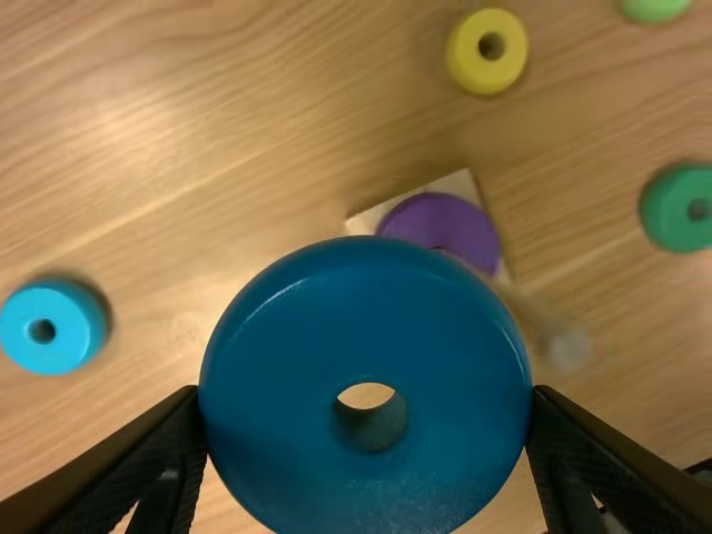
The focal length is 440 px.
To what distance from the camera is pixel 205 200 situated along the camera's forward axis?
0.922 feet

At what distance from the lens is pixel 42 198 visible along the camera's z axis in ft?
0.90

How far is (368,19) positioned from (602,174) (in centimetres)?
18.4

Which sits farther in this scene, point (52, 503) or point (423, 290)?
point (423, 290)

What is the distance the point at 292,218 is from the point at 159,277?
9.6 cm

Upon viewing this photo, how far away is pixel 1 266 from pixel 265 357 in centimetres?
29.8

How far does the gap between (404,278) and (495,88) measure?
9.22 inches

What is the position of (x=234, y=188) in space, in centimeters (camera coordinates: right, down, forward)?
(-8.1, -4.9, 28.1)

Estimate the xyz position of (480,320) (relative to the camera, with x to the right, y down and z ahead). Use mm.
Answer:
(21, 10, 75)

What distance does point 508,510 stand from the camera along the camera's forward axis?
12.87 inches

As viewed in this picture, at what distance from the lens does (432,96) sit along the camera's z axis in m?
0.28

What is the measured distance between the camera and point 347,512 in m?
0.08

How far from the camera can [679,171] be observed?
28.0 centimetres

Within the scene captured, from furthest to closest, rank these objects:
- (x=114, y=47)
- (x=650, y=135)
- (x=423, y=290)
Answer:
(x=650, y=135) > (x=114, y=47) > (x=423, y=290)

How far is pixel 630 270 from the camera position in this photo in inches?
11.93

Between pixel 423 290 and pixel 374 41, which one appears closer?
pixel 423 290

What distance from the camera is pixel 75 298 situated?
0.885ft
